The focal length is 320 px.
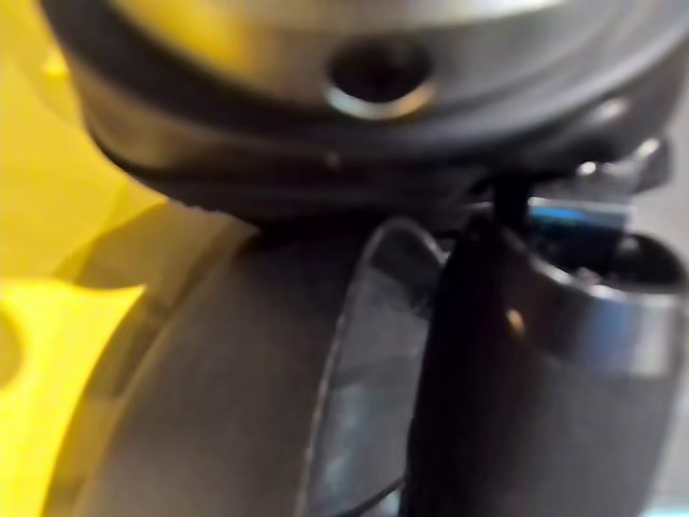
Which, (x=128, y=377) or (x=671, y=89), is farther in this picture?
(x=128, y=377)

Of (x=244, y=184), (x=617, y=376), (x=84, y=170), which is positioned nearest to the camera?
(x=617, y=376)

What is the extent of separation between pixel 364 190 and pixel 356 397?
68 mm

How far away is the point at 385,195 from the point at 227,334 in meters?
0.04

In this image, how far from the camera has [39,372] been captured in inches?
2.96

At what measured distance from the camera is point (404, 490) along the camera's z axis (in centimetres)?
6.8

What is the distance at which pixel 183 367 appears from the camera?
0.06m

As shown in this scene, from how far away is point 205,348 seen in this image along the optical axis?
6.1cm

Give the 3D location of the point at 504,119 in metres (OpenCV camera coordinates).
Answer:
(0.021, -0.023, 0.045)

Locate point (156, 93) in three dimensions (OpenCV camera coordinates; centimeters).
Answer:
(-3.2, -3.0, 5.1)

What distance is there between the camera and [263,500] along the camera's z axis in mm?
48

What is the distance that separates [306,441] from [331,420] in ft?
0.16

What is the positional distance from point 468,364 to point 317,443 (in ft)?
0.09

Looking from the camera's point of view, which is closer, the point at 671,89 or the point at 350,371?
the point at 671,89

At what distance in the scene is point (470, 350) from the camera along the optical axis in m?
0.05

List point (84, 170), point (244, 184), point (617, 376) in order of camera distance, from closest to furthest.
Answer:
1. point (617, 376)
2. point (244, 184)
3. point (84, 170)

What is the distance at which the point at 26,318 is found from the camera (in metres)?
0.07

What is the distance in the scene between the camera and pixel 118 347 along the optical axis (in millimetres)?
83

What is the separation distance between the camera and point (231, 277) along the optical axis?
0.07 meters

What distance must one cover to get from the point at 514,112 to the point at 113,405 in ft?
0.35

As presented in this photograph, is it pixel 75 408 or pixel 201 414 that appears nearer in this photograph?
pixel 201 414

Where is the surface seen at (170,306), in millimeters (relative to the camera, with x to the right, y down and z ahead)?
(-51, 7, 86)

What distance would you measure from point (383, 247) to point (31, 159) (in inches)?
3.57
